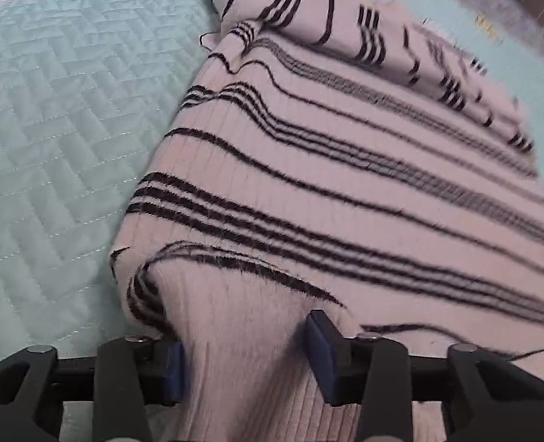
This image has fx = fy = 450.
> please estimate depth for point (48, 154)
a) 0.38 m
b) 0.21 m
b
> Point (36, 281) to point (48, 154), how far?
a) 0.01 m
b) 0.07 m
c) 0.04 m
d) 0.03 m
b
> Could you estimate how far point (340, 158) is from the camera?
a) 0.16 m
b) 0.28 m
c) 0.52 m
d) 0.09 m
b
> Range to point (209, 314)?
a) 0.14 m
b) 0.22 m
a
> For this photo, is point (501, 74) or point (86, 248) closer to the camera?
a) point (86, 248)
b) point (501, 74)
a
> From where this photo was taken, how far away is point (36, 281)?
a) 0.10 m
b) 0.17 m
b
> From where this photo was taken, how far away is point (447, 111)?
a) 0.40 m
b) 0.09 m
c) 0.24 m
d) 0.15 m
a
